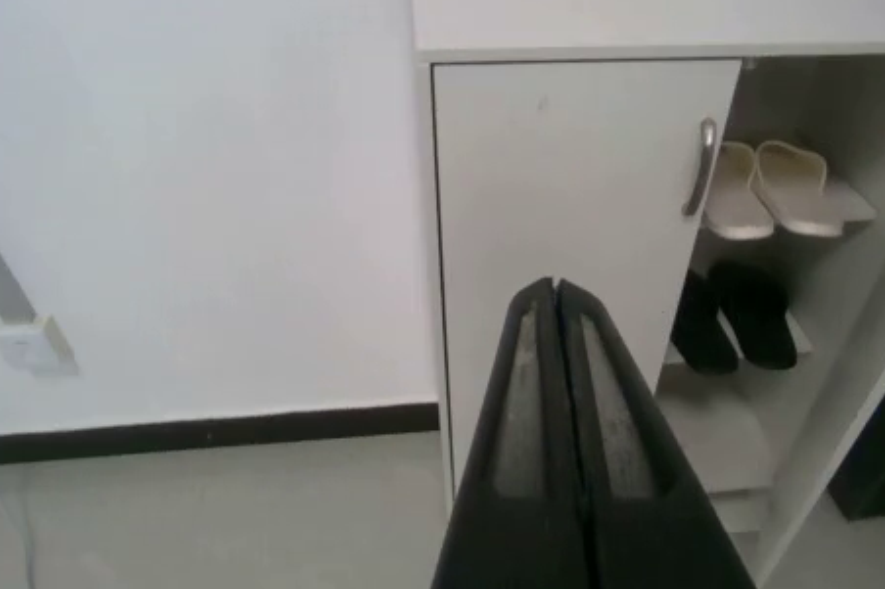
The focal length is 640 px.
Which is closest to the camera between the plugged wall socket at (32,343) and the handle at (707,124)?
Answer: the handle
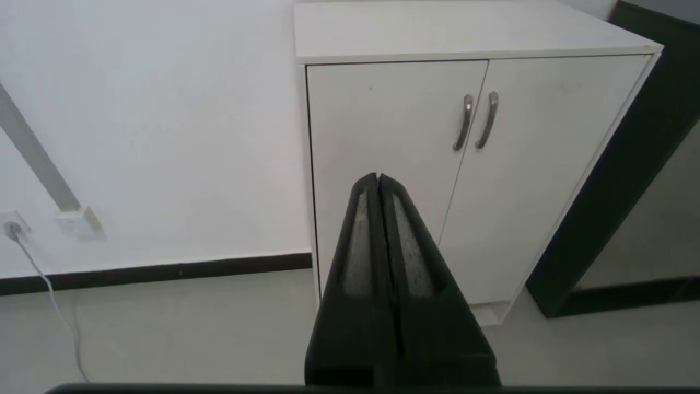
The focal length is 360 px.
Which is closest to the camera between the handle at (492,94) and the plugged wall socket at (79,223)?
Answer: the handle
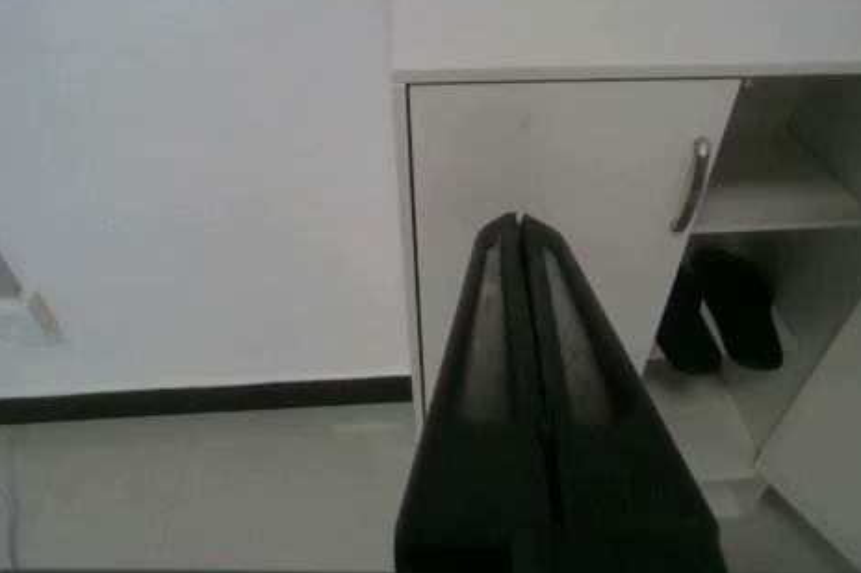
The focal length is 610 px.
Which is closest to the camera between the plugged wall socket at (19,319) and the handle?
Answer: the handle
